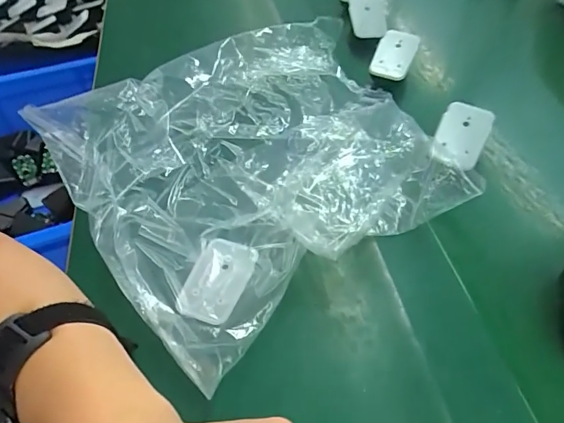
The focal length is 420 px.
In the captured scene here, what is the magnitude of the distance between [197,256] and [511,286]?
9.87 inches

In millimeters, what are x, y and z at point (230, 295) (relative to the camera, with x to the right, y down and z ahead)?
(-37, 61, 300)

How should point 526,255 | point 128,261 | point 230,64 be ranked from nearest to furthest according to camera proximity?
point 128,261
point 526,255
point 230,64

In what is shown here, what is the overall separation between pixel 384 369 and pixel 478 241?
0.15m

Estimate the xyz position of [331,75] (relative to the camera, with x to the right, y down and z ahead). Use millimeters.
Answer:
(52, -141, 434)

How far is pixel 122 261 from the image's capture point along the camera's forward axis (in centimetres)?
30.6

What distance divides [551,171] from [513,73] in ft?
0.66

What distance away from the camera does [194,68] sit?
0.42 meters

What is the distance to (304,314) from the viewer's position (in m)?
0.30

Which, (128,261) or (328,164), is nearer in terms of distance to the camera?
(128,261)

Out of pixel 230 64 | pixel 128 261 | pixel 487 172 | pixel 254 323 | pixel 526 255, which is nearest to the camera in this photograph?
pixel 254 323

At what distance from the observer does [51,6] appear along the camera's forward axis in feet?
2.80

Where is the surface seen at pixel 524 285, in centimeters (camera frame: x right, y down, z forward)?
(19.2, 5.9, 33.0)

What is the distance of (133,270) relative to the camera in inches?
11.88

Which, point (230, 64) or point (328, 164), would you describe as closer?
point (328, 164)

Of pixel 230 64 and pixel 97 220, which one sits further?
pixel 230 64

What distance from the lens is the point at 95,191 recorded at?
352mm

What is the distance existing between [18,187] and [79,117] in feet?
1.27

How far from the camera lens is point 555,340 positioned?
11.86 inches

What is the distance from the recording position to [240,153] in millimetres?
402

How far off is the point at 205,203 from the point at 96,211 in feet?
0.29

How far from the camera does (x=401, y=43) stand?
44.7 cm

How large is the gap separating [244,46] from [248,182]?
15.7 cm
